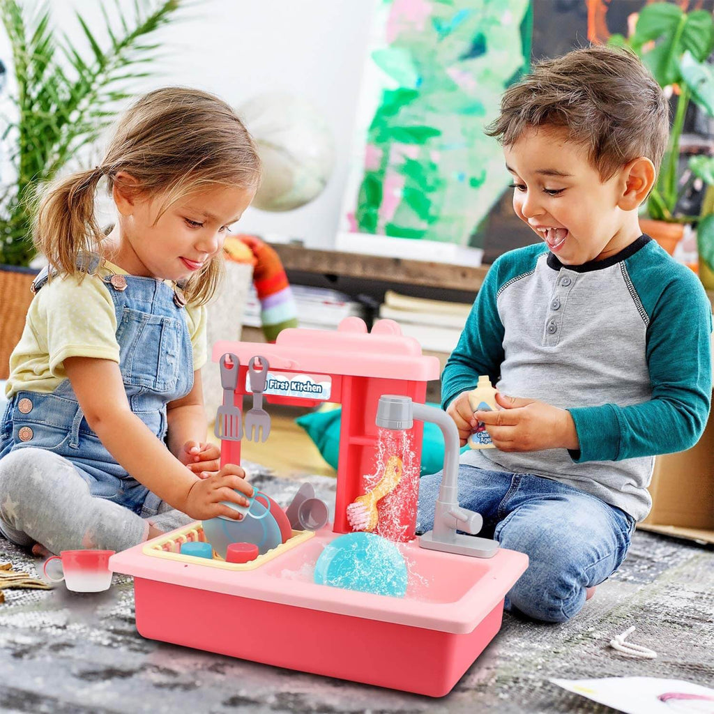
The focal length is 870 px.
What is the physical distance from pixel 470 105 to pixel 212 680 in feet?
6.01

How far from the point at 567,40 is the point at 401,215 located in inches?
23.7

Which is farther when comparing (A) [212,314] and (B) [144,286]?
(A) [212,314]

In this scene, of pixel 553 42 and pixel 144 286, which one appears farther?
pixel 553 42

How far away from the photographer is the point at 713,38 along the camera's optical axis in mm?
1860

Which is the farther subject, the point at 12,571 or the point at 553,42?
the point at 553,42

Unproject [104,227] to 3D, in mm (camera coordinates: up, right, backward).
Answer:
(184, -360, -1237)

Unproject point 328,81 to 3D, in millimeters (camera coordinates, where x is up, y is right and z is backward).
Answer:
(760, -80, -2393)

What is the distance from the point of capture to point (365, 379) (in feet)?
2.92

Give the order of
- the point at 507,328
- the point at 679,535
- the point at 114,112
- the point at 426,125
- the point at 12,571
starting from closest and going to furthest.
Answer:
the point at 12,571
the point at 507,328
the point at 679,535
the point at 114,112
the point at 426,125

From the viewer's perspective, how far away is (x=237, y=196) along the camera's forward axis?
0.99 meters

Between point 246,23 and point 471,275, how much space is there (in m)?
1.02

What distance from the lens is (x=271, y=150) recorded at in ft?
7.17

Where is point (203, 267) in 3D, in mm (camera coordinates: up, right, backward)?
(119, -203, -1153)

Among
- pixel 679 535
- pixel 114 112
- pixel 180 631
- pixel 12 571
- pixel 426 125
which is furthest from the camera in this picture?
pixel 426 125

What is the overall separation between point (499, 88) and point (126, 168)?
1.46m

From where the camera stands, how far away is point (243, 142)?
1.01 metres

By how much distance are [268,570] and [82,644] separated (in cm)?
17

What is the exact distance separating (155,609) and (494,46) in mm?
1859

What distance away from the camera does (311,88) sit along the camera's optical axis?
7.88 feet

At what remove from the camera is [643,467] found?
3.45 ft

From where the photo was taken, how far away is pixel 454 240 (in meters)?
2.23

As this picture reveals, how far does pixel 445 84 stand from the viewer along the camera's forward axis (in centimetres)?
225
